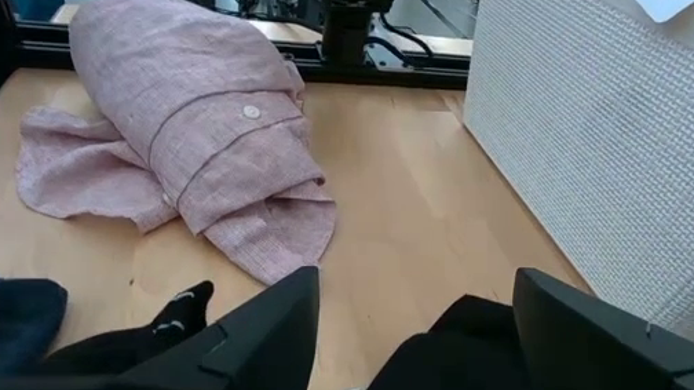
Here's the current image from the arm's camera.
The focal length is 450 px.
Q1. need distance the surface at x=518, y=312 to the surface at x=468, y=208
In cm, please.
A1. It's about 31.8 cm.

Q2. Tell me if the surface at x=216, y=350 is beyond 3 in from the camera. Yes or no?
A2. no

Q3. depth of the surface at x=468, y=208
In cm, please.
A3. 40.9 cm or so.

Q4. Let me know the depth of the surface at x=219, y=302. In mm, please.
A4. I'd say 292 mm.

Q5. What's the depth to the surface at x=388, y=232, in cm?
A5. Close to 36.8 cm.

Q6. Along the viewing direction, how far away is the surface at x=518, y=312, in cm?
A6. It's about 10.0 cm away.

